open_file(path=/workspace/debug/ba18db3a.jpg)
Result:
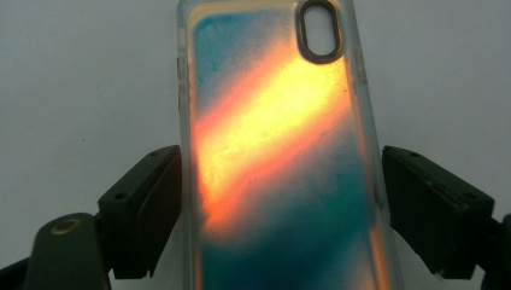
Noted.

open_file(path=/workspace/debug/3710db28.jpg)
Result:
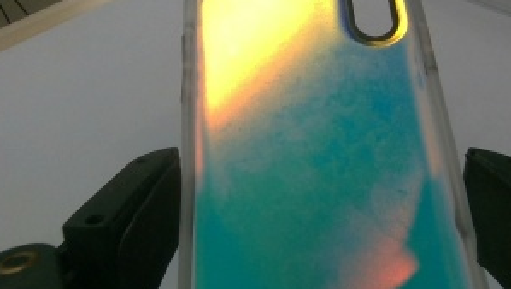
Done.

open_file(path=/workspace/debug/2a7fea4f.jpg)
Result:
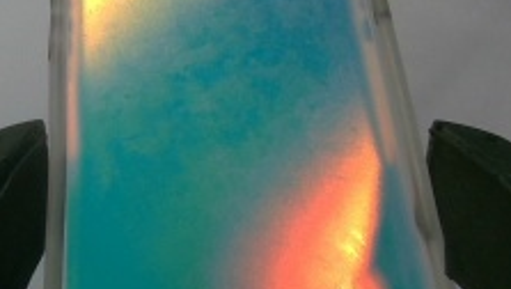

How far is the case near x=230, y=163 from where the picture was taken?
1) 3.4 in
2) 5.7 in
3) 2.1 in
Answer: 1
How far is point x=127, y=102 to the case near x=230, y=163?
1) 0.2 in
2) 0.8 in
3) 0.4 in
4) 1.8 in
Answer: 2
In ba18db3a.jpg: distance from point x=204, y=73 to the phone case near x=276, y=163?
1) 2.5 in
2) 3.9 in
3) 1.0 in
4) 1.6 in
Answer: 4
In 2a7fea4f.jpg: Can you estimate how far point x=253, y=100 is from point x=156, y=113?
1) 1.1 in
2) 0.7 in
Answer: 2
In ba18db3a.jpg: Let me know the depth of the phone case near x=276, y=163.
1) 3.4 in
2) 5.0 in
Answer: 1
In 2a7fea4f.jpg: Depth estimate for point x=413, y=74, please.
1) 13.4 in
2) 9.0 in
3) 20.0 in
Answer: 2
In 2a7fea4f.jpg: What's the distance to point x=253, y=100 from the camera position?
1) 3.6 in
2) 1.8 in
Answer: 1
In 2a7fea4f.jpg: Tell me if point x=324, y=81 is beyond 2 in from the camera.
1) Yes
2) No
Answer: 1
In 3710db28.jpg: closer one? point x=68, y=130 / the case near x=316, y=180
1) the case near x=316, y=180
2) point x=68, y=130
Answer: 1
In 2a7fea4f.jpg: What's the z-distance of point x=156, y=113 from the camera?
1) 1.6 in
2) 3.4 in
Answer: 2
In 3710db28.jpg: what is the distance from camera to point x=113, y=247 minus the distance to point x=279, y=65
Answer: -1.1 in
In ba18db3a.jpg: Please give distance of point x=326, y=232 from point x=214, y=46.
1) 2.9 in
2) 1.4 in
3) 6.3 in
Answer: 1
